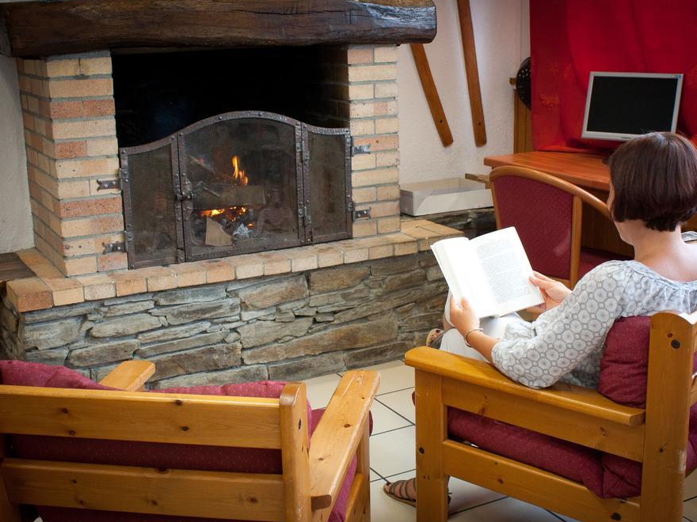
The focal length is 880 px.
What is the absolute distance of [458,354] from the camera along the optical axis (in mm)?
2199

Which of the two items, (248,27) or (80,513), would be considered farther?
(248,27)

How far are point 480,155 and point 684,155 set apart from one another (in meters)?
2.75

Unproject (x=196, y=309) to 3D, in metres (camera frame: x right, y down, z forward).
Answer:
(-0.55, 0.18, 3.19)

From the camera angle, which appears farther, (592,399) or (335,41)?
(335,41)

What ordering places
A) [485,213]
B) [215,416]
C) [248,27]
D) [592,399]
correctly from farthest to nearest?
1. [485,213]
2. [248,27]
3. [592,399]
4. [215,416]

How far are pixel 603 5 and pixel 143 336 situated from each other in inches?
96.4

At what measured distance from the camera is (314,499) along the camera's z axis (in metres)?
1.61

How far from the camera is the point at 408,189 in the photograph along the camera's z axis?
13.5 ft

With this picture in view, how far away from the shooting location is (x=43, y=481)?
1.64 m

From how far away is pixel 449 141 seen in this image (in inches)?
173

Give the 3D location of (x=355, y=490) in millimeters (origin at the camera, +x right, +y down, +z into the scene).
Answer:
(15, 523, 2004)

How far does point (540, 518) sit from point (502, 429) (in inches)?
21.0

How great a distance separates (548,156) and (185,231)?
1.75 metres

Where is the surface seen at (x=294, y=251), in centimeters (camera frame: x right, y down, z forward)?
(-21, -4, 338)

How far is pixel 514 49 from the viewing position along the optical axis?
4.45 meters

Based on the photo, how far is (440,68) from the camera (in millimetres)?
4279

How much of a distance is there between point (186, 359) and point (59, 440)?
62.8 inches

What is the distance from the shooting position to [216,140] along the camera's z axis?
3.20m

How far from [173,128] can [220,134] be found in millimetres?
498

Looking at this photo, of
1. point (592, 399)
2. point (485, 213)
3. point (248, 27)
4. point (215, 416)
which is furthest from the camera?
point (485, 213)

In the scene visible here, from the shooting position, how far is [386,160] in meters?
3.57

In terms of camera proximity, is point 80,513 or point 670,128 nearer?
point 80,513
